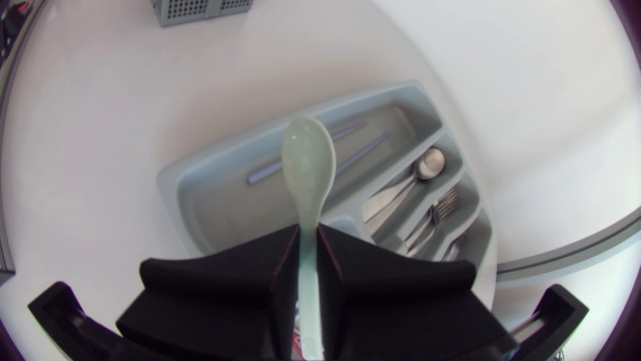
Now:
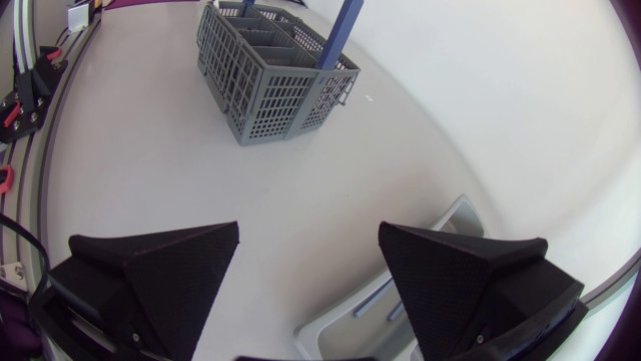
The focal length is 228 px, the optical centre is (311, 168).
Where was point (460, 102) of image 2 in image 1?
[428, 12]
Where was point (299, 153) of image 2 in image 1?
[219, 29]
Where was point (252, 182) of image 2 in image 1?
[164, 52]
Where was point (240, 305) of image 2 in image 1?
[125, 157]
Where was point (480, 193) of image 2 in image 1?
[449, 104]
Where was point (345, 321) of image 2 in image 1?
[233, 185]
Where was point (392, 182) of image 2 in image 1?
[325, 59]
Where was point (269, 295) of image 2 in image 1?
[153, 147]
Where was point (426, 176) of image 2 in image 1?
[375, 66]
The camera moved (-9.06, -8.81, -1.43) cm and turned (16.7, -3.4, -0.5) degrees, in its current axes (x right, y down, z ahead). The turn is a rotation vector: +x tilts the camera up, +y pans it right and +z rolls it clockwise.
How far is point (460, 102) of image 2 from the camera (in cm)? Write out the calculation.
Match in image 1: (428, 12)
Lens distortion: too large to triangulate
Depth ≈ 57.1 cm
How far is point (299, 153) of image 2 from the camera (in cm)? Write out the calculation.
Match in image 1: (219, 29)
Lens distortion: too large to triangulate
Depth ≈ 31.1 cm
